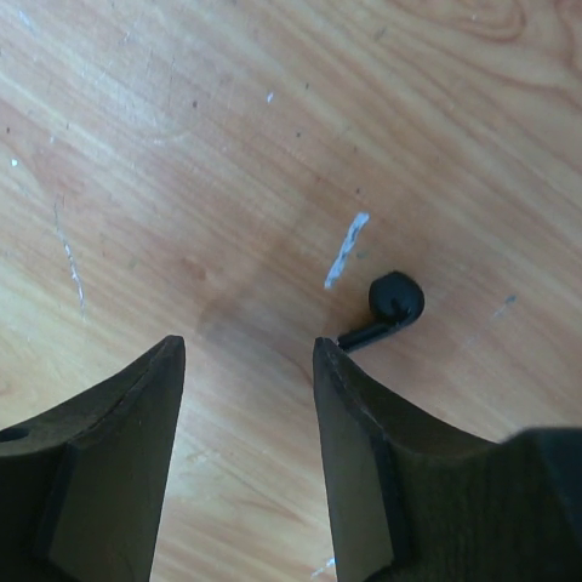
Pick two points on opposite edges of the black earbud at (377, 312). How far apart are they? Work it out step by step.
Actual span ≈ 1.4 cm
Endpoints: (368, 294), (388, 334)
Span in the image = √((388 - 368)² + (334 - 294)²) = 45 px
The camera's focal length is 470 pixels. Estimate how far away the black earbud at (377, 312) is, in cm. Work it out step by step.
Distance from the camera = focal length · actual span / span in the image = 470 · 1.4 / 45 = 14.6 cm
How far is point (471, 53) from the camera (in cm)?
11.2
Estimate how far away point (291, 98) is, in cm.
12.3
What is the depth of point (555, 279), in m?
0.134
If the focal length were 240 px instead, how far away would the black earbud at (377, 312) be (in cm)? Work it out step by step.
Distance from the camera = focal length · actual span / span in the image = 240 · 1.4 / 45 = 7.5 cm
